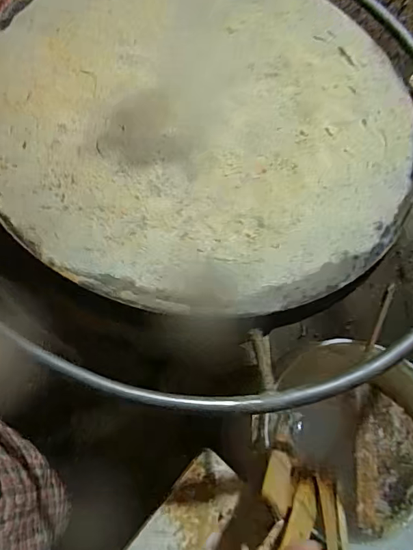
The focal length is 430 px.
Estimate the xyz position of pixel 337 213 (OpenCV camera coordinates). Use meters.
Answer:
(0.154, -0.083, 0.586)

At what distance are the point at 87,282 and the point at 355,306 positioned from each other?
68.9 cm

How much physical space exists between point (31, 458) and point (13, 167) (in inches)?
15.76

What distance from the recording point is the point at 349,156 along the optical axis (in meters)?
0.629

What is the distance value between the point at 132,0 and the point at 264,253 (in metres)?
0.460

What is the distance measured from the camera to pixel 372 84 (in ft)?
2.268

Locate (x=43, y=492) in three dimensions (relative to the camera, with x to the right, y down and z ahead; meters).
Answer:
(-0.244, 0.314, 0.614)

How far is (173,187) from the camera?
0.542 meters

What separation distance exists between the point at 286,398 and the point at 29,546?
14.64 inches

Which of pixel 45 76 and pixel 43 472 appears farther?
pixel 43 472

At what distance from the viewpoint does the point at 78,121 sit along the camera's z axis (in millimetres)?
545

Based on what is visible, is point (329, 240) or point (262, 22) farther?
point (262, 22)

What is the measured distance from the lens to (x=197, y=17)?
65.6 cm

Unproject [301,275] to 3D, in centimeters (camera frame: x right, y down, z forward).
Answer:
(10.2, -0.4, 54.0)

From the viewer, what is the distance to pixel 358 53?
706 millimetres

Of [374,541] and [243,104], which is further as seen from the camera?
[374,541]

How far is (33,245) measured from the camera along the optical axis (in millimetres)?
473

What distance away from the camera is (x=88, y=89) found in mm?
569

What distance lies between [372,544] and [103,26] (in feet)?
2.745

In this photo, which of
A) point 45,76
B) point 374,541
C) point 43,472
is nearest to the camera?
point 45,76

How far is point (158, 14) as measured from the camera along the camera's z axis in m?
0.646

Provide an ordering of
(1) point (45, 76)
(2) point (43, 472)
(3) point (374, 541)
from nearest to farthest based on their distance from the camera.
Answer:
(1) point (45, 76) < (2) point (43, 472) < (3) point (374, 541)

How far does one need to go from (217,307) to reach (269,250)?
0.099m
